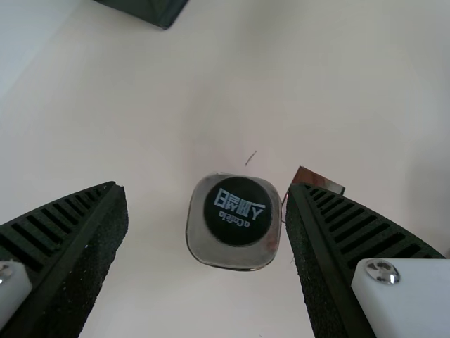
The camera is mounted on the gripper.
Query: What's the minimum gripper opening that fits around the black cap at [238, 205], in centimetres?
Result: 3.6
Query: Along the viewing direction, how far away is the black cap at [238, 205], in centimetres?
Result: 14.5
